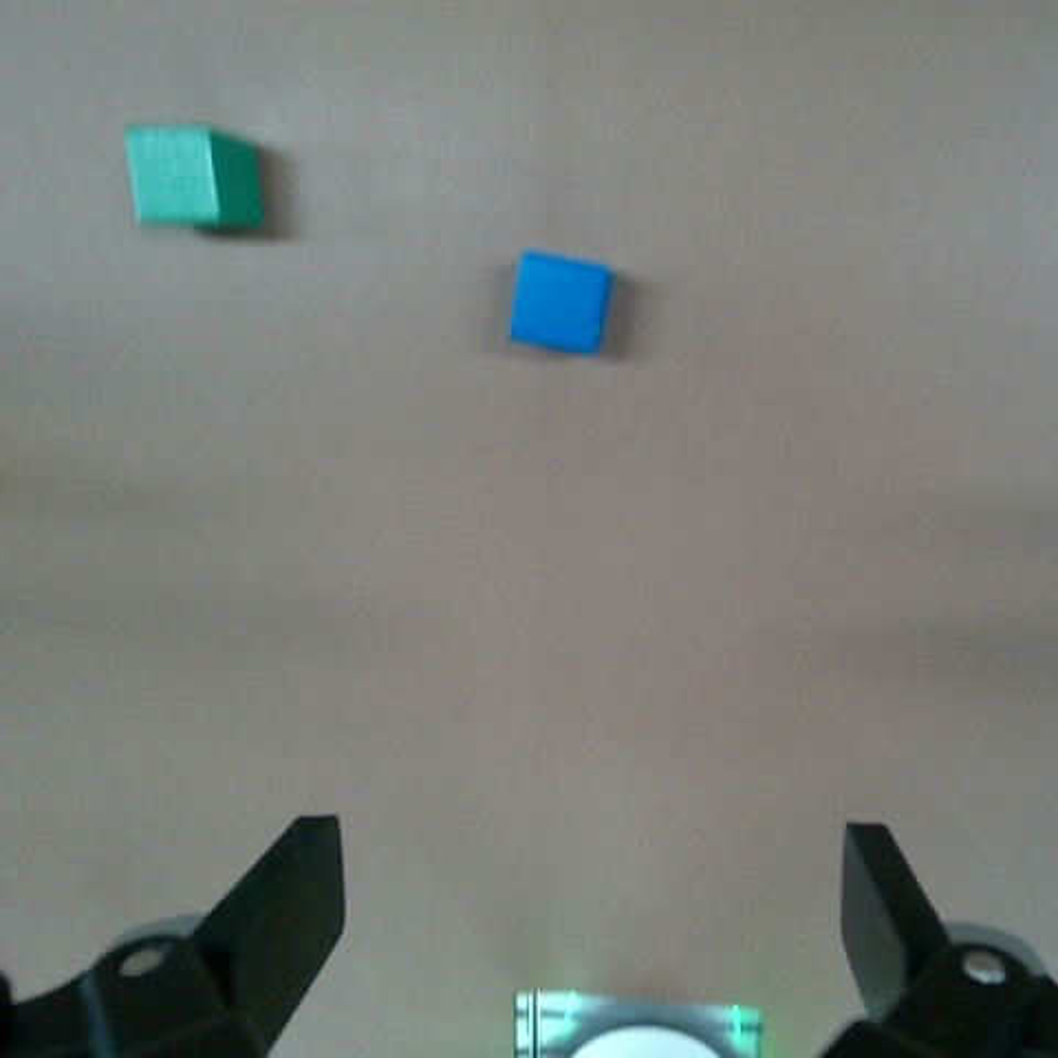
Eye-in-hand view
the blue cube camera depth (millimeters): 473
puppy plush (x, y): not visible
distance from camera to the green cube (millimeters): 463
